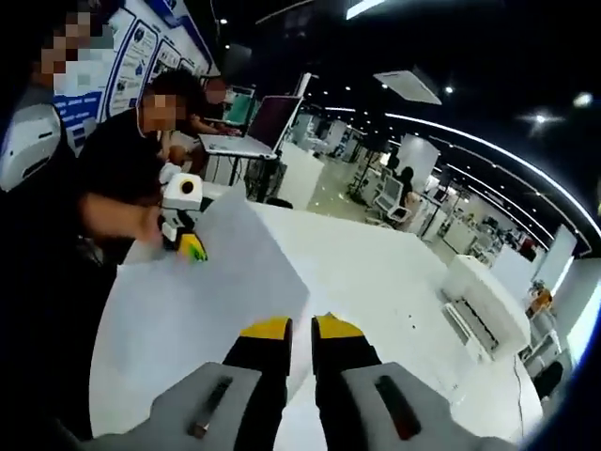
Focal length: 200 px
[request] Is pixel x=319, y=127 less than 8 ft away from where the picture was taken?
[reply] No
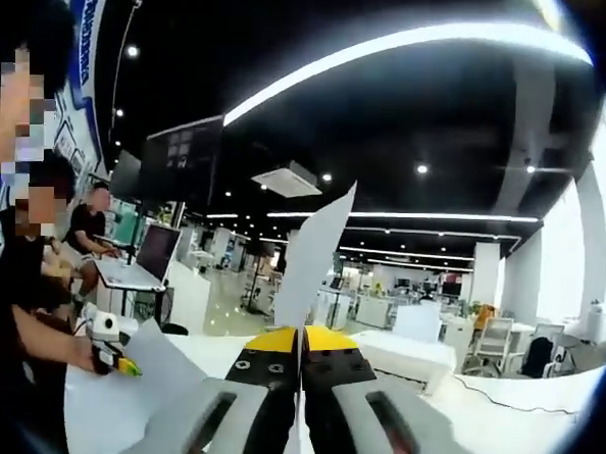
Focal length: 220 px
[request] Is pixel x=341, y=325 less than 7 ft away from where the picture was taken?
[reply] No
